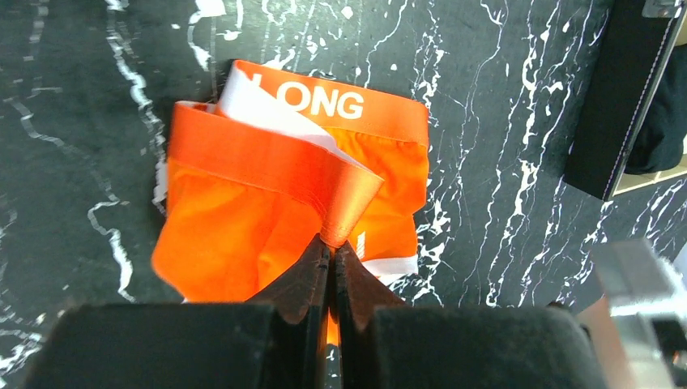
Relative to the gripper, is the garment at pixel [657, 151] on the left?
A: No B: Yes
A: No
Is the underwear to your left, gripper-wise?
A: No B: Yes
B: Yes
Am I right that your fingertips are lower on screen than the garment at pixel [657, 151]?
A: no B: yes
B: yes
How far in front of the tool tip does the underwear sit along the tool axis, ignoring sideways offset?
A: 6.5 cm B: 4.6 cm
B: 4.6 cm
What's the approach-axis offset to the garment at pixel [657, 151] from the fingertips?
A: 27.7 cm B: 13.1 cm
B: 13.1 cm
